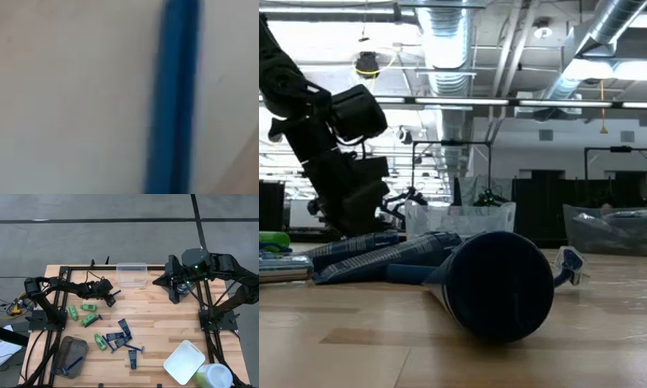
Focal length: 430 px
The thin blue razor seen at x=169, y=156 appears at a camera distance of 4 inches.
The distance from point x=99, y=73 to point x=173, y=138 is 1 inch.
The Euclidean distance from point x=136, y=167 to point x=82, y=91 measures 1 inch.
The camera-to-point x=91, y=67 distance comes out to 5 inches.
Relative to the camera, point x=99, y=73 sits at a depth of 5 inches.
